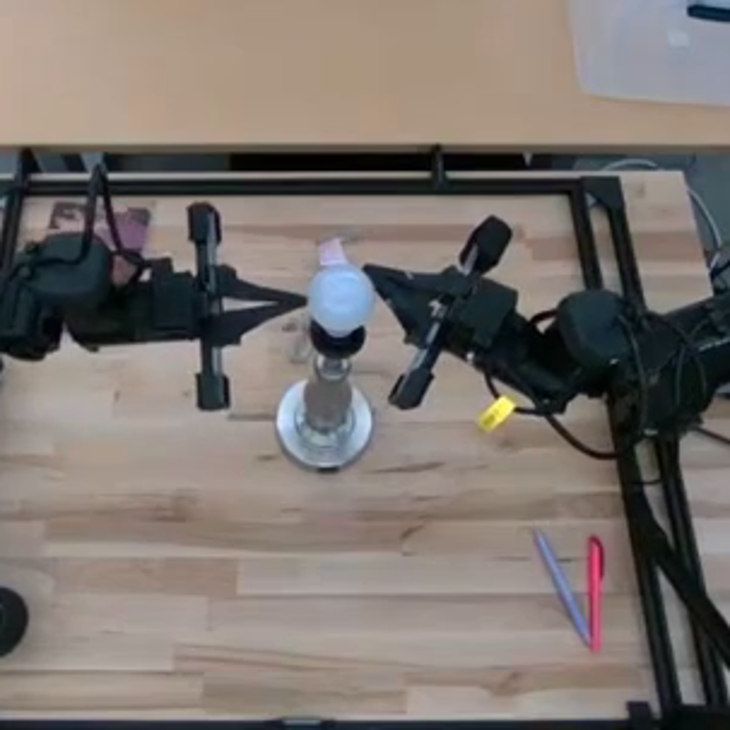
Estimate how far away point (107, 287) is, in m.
0.638
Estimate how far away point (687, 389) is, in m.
0.870
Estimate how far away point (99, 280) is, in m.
0.623
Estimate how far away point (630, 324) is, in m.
0.595
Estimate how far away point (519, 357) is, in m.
0.651
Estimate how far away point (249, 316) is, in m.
0.666
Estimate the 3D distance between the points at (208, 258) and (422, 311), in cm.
19.4
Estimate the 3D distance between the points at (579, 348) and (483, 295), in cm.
8.3
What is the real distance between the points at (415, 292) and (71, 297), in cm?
29.9
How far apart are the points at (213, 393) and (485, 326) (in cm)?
23.0
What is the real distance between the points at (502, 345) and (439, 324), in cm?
5.7
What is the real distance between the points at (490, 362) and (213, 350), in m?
0.237
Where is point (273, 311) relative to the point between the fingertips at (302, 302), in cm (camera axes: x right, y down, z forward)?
-2.5, 0.8, -0.7
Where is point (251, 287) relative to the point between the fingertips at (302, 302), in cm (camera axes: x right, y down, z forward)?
-4.4, -1.3, -0.6
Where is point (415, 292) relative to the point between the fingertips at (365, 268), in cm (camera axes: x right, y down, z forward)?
4.6, 2.2, 0.4
